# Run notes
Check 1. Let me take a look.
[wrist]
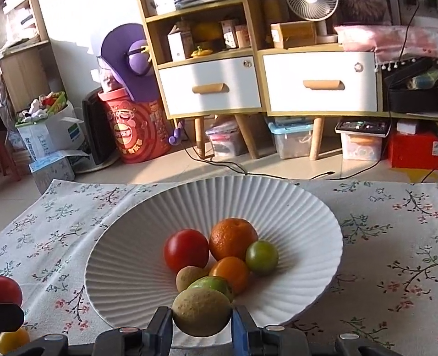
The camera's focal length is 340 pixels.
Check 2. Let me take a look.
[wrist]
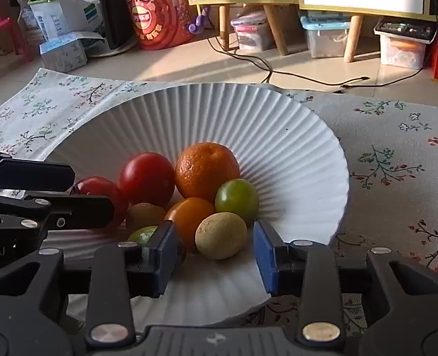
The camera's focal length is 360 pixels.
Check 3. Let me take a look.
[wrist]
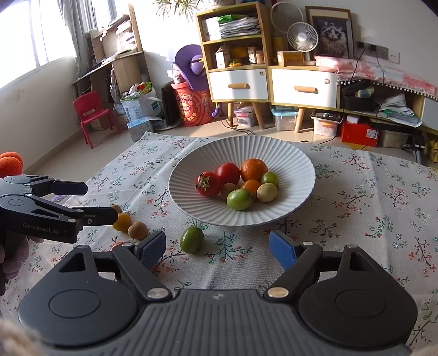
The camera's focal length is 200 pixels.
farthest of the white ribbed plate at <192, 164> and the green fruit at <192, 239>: white ribbed plate
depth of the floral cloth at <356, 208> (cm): 23.0
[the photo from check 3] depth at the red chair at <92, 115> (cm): 162.2
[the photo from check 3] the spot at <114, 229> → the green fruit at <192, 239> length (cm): 14.6
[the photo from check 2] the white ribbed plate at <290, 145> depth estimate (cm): 23.1
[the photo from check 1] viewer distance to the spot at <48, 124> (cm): 144.6
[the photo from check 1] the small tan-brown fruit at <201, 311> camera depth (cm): 12.9
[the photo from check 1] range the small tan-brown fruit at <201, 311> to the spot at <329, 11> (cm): 113.3
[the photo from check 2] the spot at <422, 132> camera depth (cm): 25.1
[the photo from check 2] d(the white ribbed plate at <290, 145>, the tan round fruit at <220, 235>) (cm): 8.6
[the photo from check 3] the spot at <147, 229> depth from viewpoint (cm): 26.7
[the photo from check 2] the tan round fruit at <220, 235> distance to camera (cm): 17.7
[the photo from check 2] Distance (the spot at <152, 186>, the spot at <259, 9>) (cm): 103.1
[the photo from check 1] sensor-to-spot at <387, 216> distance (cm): 30.7
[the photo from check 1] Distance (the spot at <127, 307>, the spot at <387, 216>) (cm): 25.4
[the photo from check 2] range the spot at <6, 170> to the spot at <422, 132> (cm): 29.3
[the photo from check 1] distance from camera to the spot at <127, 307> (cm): 22.4
